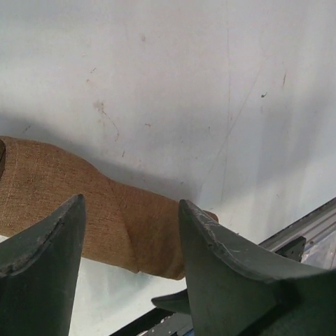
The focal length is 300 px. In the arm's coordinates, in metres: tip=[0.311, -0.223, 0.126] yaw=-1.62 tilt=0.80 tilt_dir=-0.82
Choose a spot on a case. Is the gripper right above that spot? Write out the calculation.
Case: at (45, 185)
Going straight down, the gripper lands at: (55, 158)
Gap right in the picture ≈ -0.011 m
Gap up in the picture ≈ -0.018 m
Picture right, in the arm's axes = (cos(yaw), sin(yaw)) = (cos(-1.62), sin(-1.62)) = (-0.049, -0.999)
Picture up, in the arm's axes = (-sin(yaw), cos(yaw)) = (0.999, -0.049)
Move = gap right × picture right + gap up × picture up = -0.011 × (-0.049, -0.999) + (-0.018) × (0.999, -0.049) = (-0.017, 0.012) m
Goal = tip + move = (0.311, -0.223) + (-0.017, 0.012) = (0.294, -0.211) m
Distance to move = √((-0.017)² + 0.012²) = 0.021 m
Lined up (within 0.02 m)? 0.021 ≥ 0.02, so no
